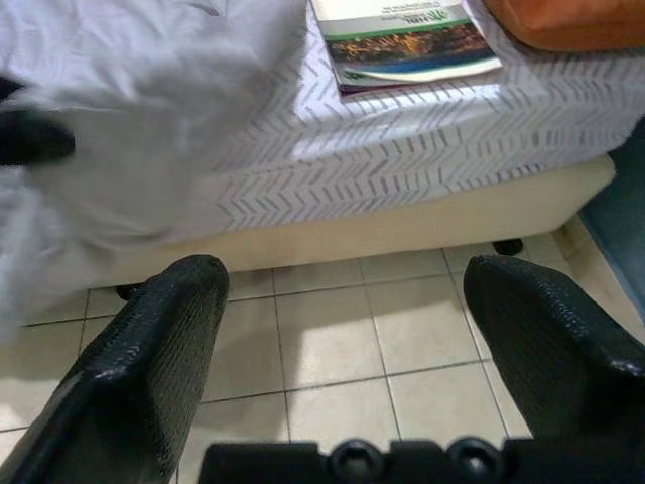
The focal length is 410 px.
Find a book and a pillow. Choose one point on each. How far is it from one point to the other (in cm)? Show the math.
Book: at (386, 44), depth ≈ 54.1 cm
Pillow: at (562, 25), depth ≈ 43.8 cm
Offset in the image plane ≈ 17.9 cm
Depth offset = 54.1 - 43.8 = 10.3 cm
Total distance = √(offset in the image plane² + depth offset²) = √(17.9² + 10.3²) = 20.7 cm
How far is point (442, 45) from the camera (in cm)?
53.9
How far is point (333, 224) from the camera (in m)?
0.641
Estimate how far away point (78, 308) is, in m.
0.804
